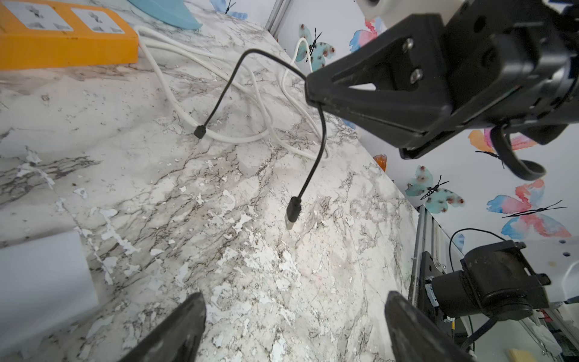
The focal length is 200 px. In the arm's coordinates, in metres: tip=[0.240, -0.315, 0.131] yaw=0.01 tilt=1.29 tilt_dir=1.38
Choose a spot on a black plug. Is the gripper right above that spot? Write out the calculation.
Black plug: at (200, 131)
Where the gripper would land: (211, 338)
Offset right in the image ~ -0.076 m
Offset up in the image ~ 0.197 m
Image right, in the arm's axes = (cos(yaw), sin(yaw)) = (cos(0.01), sin(0.01)) = (1.000, 0.010)
Image up, in the arm's axes = (-sin(yaw), cos(yaw)) = (-0.010, 1.000)
Move = offset right * image right + offset up * image up = -0.076 * (1.000, 0.010) + 0.197 * (-0.010, 1.000) = (-0.078, 0.196) m
Target = tip + move = (0.240, -0.315) + (-0.078, 0.196) = (0.162, -0.119) m
Length of the move = sqrt((-0.078)**2 + 0.196**2) = 0.211 m
Lined up (within 0.02 m)? 0.211 >= 0.02, so no
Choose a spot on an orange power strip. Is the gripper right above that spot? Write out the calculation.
Orange power strip: at (53, 34)
Where the gripper would land: (211, 338)
Offset right in the image ~ -0.218 m
Offset up in the image ~ 0.198 m
Image right, in the arm's axes = (cos(yaw), sin(yaw)) = (cos(0.01), sin(0.01)) = (1.000, 0.010)
Image up, in the arm's axes = (-sin(yaw), cos(yaw)) = (-0.010, 1.000)
Move = offset right * image right + offset up * image up = -0.218 * (1.000, 0.010) + 0.198 * (-0.010, 1.000) = (-0.220, 0.196) m
Target = tip + move = (0.240, -0.315) + (-0.220, 0.196) = (0.020, -0.119) m
Length of the move = sqrt((-0.220)**2 + 0.196**2) = 0.295 m
Lined up (within 0.02 m)? 0.295 >= 0.02, so no
